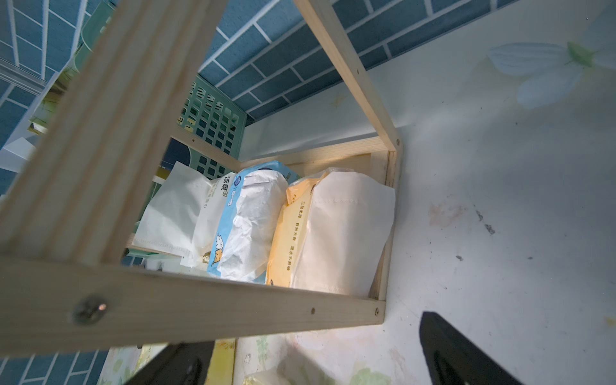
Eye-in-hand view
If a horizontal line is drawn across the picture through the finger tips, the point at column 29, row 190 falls above it.
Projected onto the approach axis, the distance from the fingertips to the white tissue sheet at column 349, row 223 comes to 10 centimeters.
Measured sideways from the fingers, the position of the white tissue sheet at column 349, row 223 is 3 centimeters to the right.
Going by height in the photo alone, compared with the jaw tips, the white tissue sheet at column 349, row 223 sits higher.
